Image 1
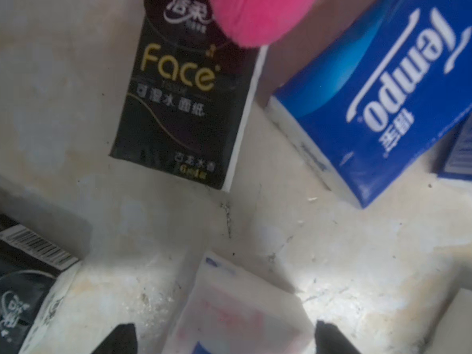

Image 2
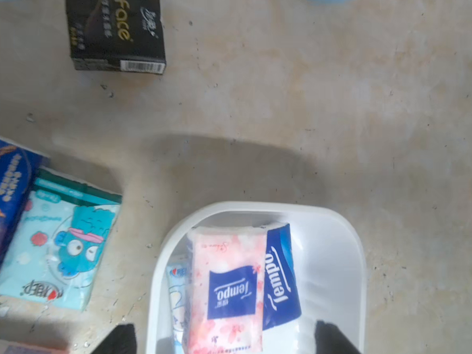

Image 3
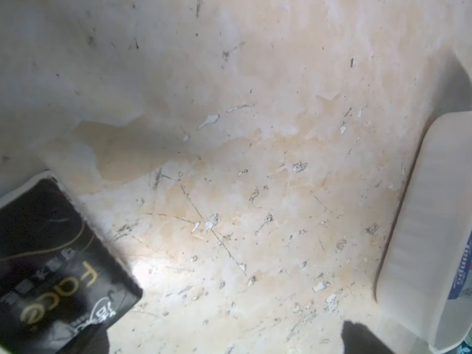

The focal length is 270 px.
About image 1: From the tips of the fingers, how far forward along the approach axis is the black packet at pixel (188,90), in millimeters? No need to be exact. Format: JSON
{"value_mm": 36}
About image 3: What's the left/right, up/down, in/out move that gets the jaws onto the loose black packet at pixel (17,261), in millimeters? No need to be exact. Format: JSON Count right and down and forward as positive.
{"right_mm": -71, "down_mm": -27, "forward_mm": 7}
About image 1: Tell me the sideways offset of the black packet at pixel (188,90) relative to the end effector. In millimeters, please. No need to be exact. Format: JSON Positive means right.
{"right_mm": -15}
